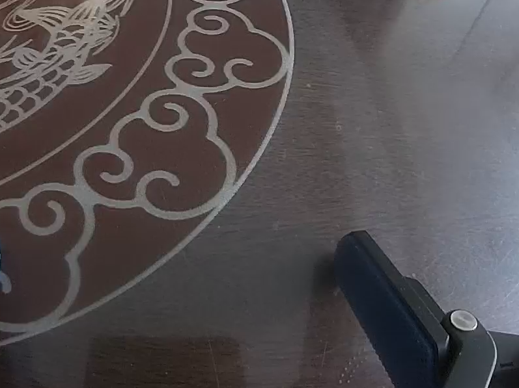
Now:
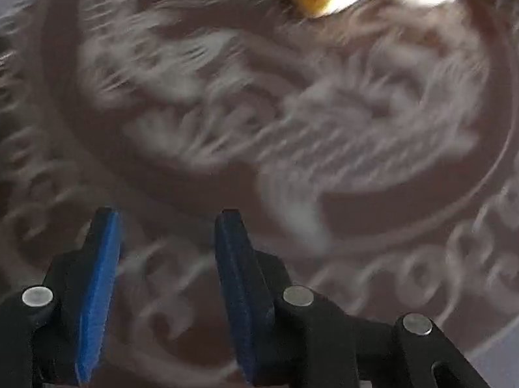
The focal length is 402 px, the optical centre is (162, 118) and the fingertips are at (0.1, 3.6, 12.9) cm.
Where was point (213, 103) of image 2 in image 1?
out of view
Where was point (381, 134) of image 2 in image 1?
out of view
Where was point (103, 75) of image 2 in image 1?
out of view
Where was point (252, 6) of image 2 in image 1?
out of view
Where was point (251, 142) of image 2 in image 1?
out of view
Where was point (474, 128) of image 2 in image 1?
[106, 56]
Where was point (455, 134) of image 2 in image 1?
[81, 68]
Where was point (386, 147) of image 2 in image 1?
[2, 100]
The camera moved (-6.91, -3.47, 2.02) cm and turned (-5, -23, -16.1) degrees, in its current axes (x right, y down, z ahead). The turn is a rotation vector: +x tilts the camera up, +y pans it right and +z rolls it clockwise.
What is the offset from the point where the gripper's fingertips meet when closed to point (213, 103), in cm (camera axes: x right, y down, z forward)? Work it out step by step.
In image 1: out of view, so can't triangulate
Depth by eye ≈ 13.9 cm
Right of the camera = (x - centre x) * depth / focal length = (213 - 162) * 13.9 / 402 = 1.8 cm
Down from the camera = (y - centre y) * depth / focal length = (103 - 118) * 13.9 / 402 = -0.5 cm
From the fingertips = (right, down, depth) - fingertips = (1.8, -0.5, 13.9) - (0.1, 3.6, 12.9) = (1.7, -4.1, 1.0) cm
Is that point where the fingertips would close? no
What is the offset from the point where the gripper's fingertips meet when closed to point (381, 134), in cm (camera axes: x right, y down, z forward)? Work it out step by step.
In image 1: out of view, so can't triangulate
Depth by eye ≈ 12.1 cm
Right of the camera ≈ 7.4 cm
Down from the camera ≈ 0.6 cm
From the fingertips = (right, down, depth) - fingertips = (7.4, 0.6, 12.1) - (0.1, 3.6, 12.9) = (7.3, -3.0, -0.8) cm
Is that point where the fingertips would close? no
